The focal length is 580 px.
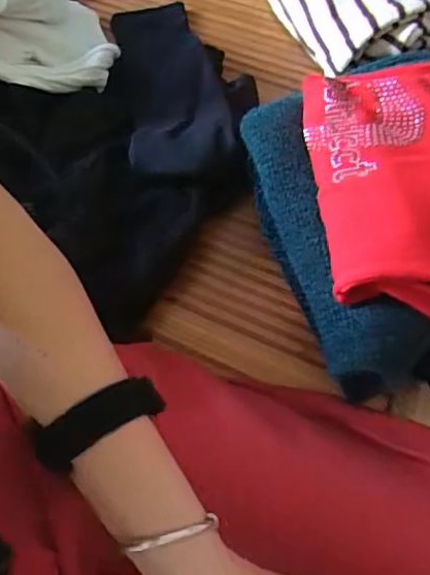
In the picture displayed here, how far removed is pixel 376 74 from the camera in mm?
490

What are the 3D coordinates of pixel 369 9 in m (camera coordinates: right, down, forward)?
(0.157, -0.281, 0.571)

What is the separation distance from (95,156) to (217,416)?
0.278m

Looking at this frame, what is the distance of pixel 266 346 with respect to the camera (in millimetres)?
535

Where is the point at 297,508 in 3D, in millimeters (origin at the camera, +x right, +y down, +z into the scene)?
(54, 145, 386)

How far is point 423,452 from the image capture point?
1.557 feet

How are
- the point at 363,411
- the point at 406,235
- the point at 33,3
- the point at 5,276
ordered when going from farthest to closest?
the point at 33,3 > the point at 363,411 > the point at 406,235 > the point at 5,276

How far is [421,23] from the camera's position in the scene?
0.559 metres

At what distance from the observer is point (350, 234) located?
0.406 metres

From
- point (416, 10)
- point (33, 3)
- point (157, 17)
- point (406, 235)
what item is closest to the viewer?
point (406, 235)

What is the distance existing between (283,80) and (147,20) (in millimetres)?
194

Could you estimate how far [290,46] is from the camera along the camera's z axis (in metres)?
0.670

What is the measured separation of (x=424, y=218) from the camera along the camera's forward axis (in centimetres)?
40.0

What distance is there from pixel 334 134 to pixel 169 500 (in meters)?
0.299

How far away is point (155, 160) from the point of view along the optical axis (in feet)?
1.828

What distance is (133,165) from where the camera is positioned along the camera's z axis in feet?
1.831

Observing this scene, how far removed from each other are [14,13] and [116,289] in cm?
33.7

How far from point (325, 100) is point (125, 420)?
31.3cm

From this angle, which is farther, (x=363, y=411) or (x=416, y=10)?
(x=416, y=10)

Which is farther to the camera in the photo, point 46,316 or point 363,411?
point 363,411

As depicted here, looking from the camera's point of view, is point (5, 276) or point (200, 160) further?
point (200, 160)

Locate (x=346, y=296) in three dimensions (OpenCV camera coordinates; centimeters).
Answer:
(9.5, 0.6, 41.5)

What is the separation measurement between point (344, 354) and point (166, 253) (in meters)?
0.190
